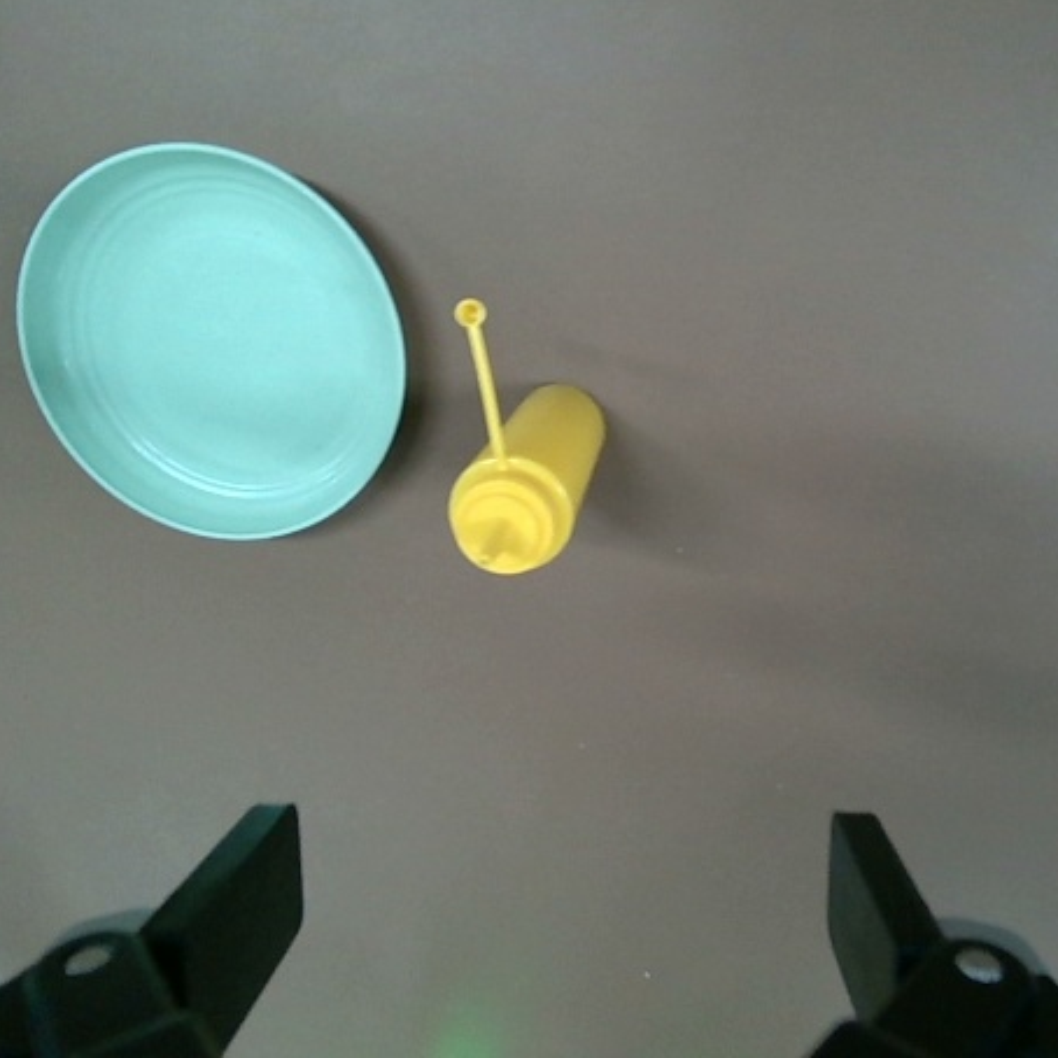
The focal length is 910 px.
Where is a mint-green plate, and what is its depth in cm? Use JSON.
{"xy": [208, 343], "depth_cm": 47.0}
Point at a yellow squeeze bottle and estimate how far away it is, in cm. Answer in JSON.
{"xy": [523, 483], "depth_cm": 33.4}
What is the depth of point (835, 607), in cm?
49.6
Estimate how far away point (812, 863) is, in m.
0.551
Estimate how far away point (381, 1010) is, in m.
0.615
